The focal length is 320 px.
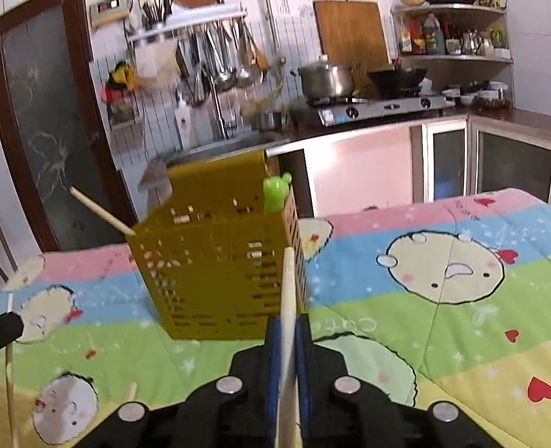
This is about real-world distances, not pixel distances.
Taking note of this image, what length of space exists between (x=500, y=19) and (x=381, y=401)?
2.22 meters

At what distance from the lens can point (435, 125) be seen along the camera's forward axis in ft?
4.25

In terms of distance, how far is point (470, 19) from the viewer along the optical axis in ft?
4.57

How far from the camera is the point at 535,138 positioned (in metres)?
0.97

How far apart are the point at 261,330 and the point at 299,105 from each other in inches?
53.11

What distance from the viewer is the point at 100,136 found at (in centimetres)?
141.9

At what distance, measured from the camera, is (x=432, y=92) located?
1778 millimetres

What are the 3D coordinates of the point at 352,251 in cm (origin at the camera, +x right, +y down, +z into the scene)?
(9.9, 3.5, 39.9)

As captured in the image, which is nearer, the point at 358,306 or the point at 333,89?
the point at 358,306

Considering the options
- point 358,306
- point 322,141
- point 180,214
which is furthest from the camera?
point 322,141

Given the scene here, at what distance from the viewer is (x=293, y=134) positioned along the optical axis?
4.237ft

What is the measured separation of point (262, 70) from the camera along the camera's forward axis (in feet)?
4.83

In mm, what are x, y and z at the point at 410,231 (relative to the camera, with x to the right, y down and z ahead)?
(184, 8, 406)

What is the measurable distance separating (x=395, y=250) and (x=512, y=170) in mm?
1282

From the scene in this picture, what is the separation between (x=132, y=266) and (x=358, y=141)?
1.07 m

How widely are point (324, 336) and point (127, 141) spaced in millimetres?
1527

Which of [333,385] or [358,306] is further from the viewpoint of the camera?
[358,306]

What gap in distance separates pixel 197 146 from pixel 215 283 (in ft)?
4.42

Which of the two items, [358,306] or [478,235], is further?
[478,235]

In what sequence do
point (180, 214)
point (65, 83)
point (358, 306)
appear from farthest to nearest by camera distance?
1. point (65, 83)
2. point (180, 214)
3. point (358, 306)

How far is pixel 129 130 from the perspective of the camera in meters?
1.45

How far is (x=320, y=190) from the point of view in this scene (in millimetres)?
1296

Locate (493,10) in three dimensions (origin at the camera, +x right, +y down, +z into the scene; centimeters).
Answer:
(126.4, -129.2, 122.6)
